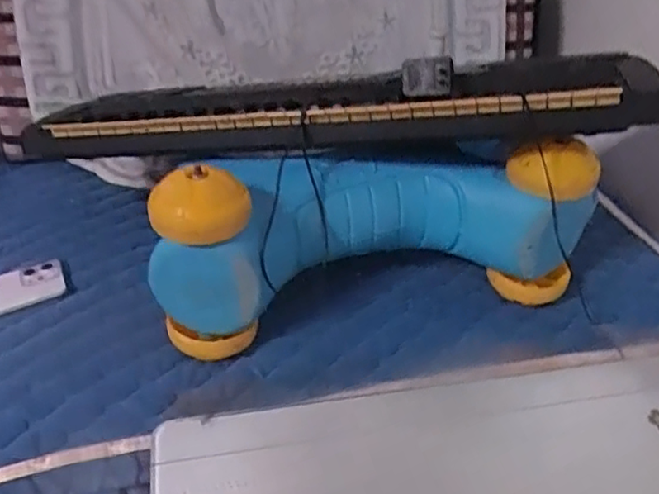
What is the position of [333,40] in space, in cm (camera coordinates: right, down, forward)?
(0.6, -35.2, 108.2)

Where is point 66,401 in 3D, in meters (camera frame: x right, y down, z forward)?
(-0.271, 0.160, 0.653)

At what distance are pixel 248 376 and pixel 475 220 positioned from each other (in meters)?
0.32

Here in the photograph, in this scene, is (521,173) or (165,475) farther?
(521,173)

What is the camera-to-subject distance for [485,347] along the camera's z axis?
76.9cm

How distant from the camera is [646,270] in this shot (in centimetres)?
88.0

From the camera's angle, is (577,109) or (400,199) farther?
(400,199)

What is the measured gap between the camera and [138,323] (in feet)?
2.41

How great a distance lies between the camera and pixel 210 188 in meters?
0.58

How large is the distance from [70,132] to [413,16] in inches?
26.08

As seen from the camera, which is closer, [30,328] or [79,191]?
[30,328]

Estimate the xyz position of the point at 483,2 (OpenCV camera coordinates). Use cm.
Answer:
(27.5, -43.8, 113.1)

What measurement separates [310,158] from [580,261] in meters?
0.40

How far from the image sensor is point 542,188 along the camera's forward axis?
70.2 centimetres

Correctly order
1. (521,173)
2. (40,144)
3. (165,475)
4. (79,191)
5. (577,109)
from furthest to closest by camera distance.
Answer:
(79,191)
(40,144)
(521,173)
(577,109)
(165,475)

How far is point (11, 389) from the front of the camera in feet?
2.21

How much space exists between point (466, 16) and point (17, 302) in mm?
896

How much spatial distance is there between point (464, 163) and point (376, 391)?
0.28 metres

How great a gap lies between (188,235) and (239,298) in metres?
0.11

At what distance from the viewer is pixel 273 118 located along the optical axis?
0.72 metres

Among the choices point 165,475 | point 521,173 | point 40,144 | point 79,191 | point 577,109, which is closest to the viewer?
point 165,475

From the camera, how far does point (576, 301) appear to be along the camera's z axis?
79.4 cm

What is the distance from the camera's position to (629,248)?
0.92m
